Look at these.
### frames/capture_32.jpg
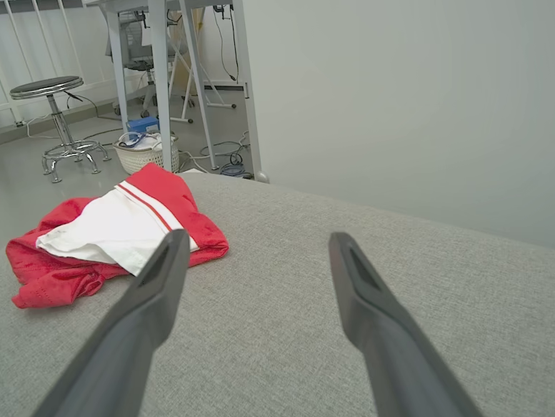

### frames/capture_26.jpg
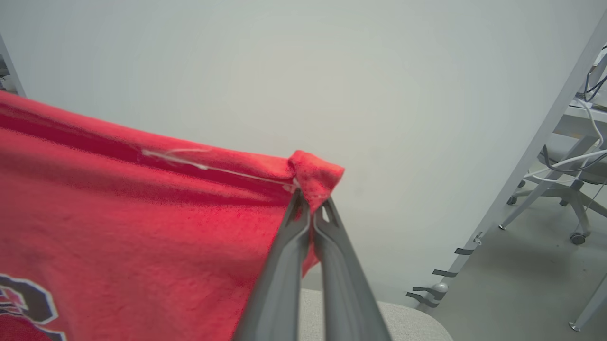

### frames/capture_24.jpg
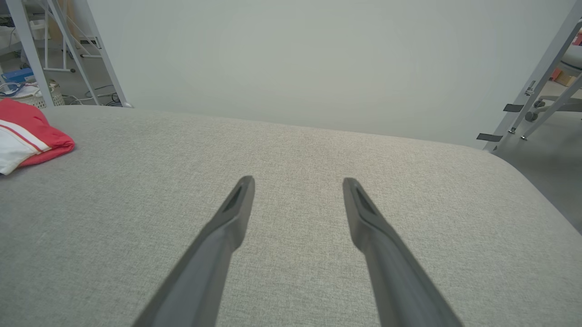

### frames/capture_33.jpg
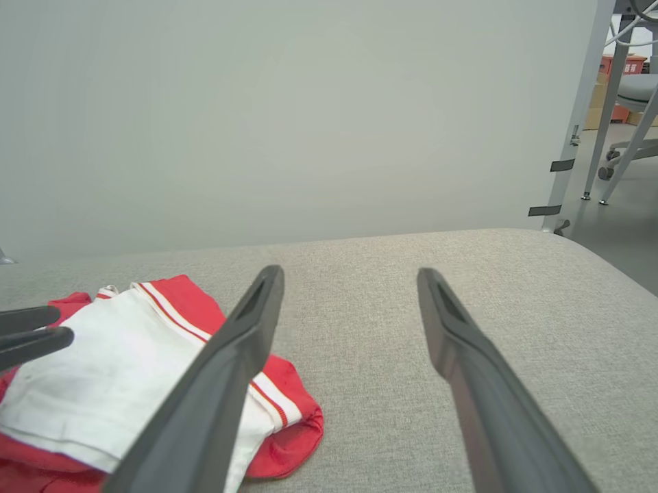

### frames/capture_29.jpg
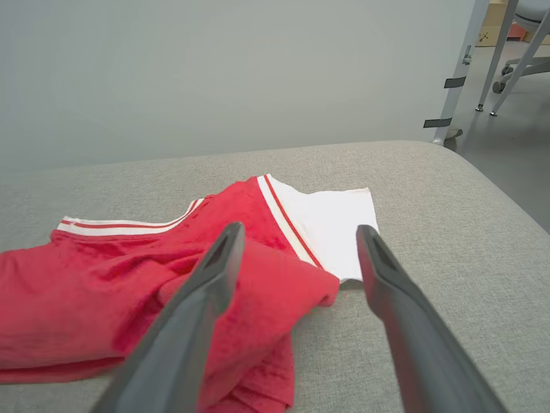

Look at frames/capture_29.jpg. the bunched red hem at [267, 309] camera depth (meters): 0.191
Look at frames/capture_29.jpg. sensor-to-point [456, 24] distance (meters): 0.519
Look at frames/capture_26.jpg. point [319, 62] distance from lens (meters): 0.432
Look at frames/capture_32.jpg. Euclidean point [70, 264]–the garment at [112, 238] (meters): 0.050
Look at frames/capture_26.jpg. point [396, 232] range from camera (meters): 0.602
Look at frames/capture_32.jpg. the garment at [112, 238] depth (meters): 0.335
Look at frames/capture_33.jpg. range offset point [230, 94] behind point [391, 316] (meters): 0.273
